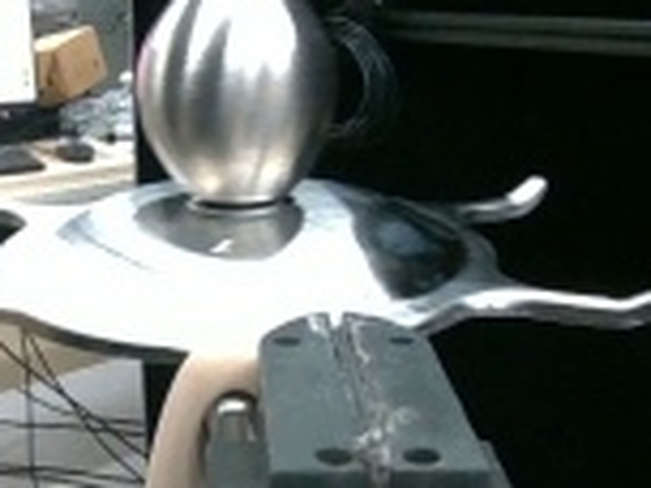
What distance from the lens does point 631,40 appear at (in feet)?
3.576

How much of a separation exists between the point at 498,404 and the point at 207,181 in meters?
1.243

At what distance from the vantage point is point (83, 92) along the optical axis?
2046 millimetres

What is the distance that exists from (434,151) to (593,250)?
0.263 meters

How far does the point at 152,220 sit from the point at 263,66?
29 mm

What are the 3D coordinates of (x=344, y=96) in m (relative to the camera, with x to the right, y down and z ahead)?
(0.025, -0.205, 1.338)

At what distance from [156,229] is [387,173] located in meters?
1.258

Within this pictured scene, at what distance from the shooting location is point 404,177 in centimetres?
137.1

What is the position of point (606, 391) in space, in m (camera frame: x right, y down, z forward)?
(0.361, 0.193, 1.215)

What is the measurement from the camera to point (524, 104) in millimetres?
1224

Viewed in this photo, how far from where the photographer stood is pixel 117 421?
2205mm

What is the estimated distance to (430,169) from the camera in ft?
4.388

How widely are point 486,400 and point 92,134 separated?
104.7 centimetres

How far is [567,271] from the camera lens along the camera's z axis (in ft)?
4.024

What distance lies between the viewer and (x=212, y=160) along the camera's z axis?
0.133 metres

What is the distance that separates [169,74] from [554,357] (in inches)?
46.19

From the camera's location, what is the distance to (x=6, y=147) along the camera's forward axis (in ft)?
5.995

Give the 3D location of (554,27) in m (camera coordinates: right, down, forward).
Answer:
(0.270, -0.254, 1.153)
